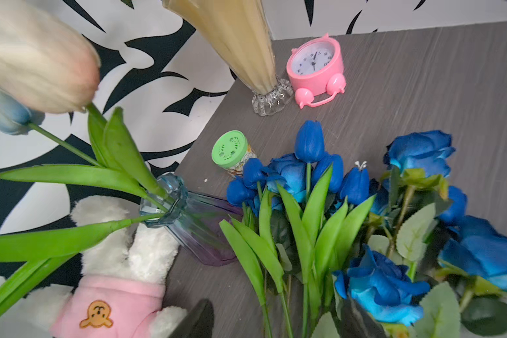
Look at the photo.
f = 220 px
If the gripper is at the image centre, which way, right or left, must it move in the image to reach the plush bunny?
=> Left.
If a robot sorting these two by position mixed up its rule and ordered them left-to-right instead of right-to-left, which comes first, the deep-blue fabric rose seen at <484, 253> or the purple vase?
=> The purple vase.
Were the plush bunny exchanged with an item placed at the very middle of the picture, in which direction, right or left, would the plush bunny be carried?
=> Right.
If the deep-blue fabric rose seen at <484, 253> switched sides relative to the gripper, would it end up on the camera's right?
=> No.
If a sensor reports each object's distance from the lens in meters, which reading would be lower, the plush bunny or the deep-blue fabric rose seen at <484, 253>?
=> The deep-blue fabric rose.
